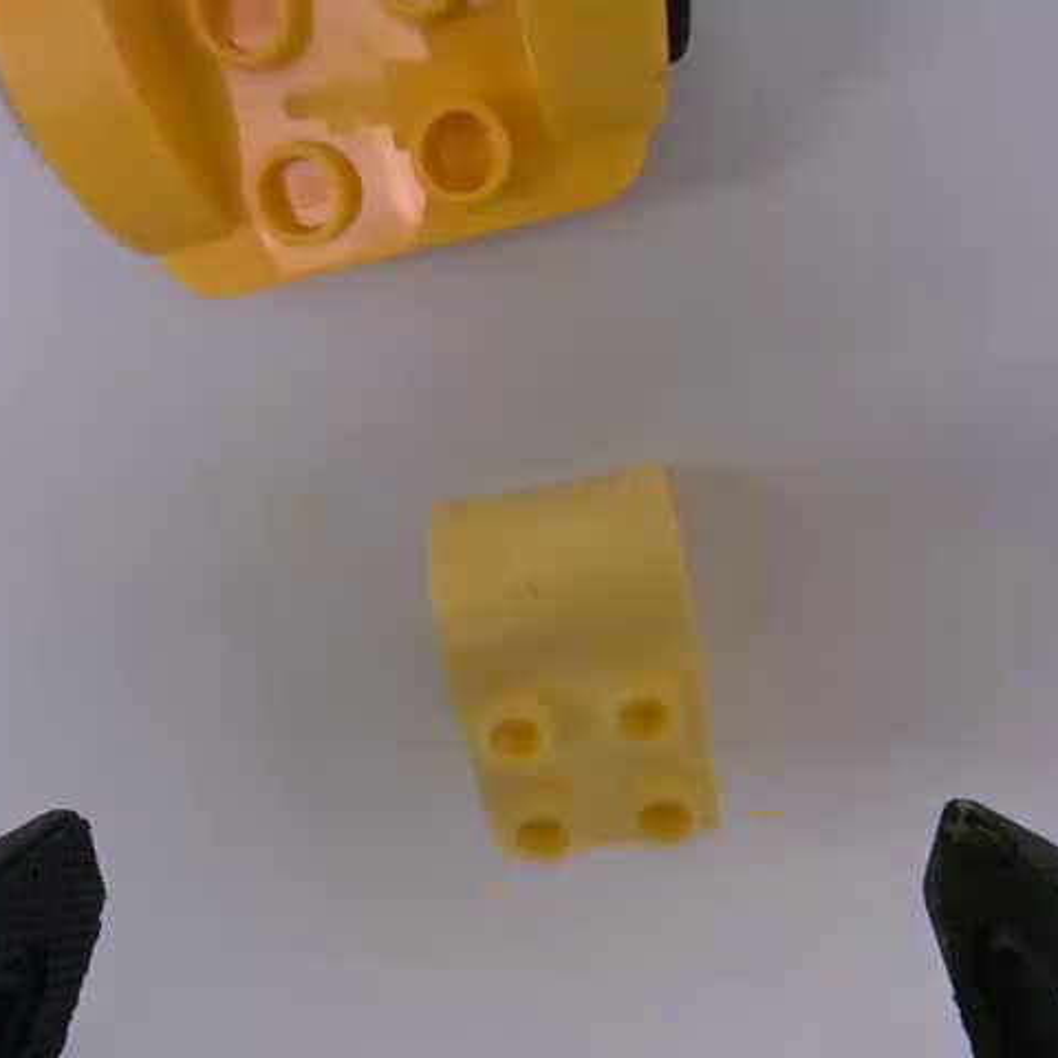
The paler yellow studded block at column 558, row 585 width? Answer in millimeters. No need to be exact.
31 mm

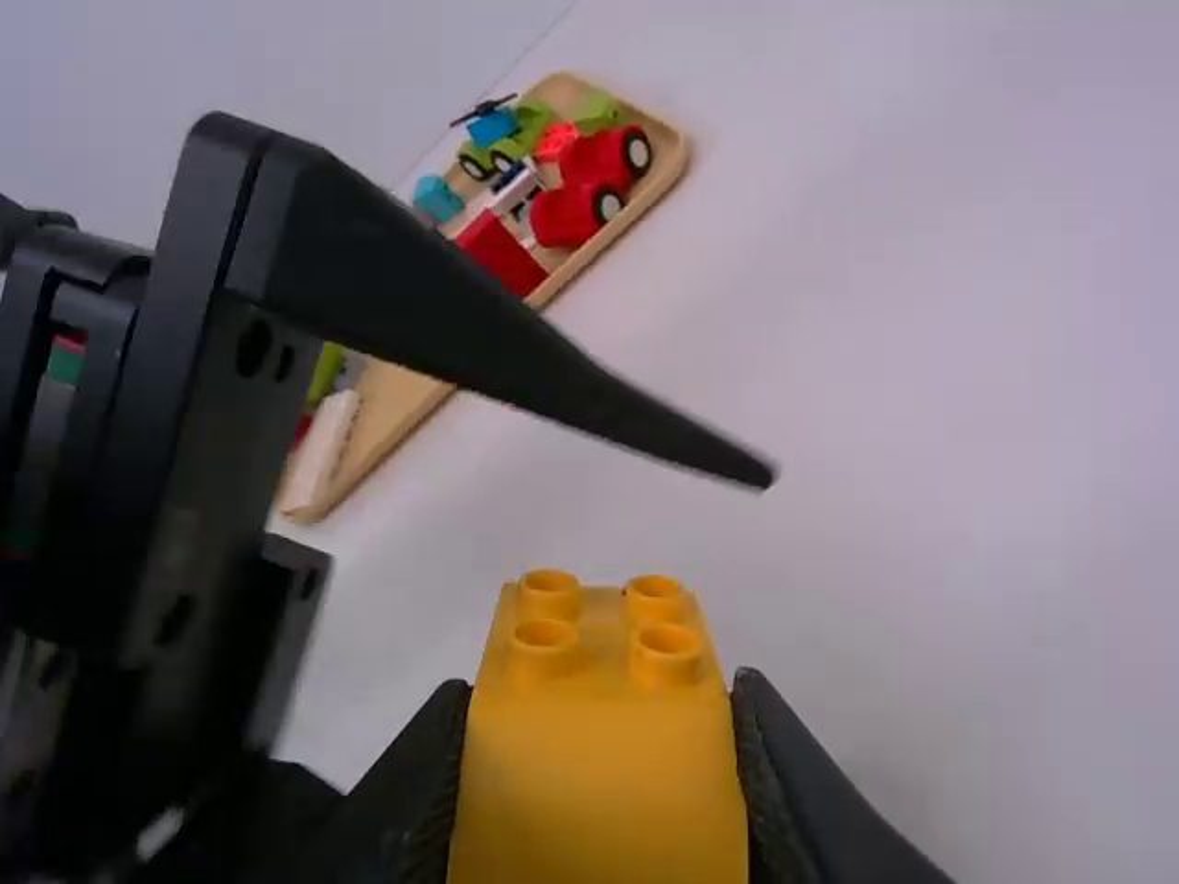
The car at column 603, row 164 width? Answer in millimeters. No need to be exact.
93 mm

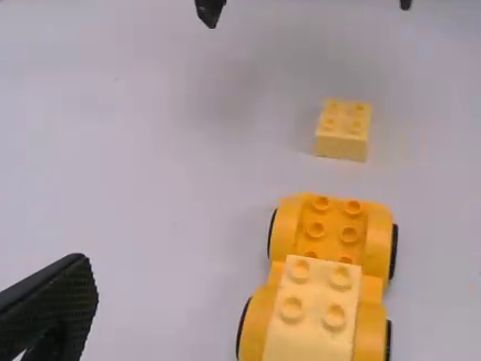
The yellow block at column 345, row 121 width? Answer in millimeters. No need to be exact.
31 mm

